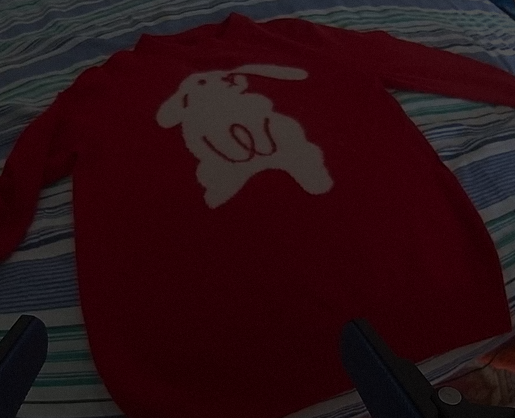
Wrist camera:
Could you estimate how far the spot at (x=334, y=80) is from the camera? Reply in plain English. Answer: Depth: 38.5 cm.
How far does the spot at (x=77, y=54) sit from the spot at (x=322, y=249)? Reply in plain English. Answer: ~44.5 cm
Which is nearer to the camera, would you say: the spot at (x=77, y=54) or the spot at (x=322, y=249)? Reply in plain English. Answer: Pretty sure it's the spot at (x=322, y=249).
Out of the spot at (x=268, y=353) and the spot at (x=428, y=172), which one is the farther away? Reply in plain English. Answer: It's the spot at (x=428, y=172).
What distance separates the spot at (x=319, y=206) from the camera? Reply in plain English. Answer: Close to 28.2 cm.
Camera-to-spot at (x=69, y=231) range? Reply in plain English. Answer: Estimated at 27.4 cm.
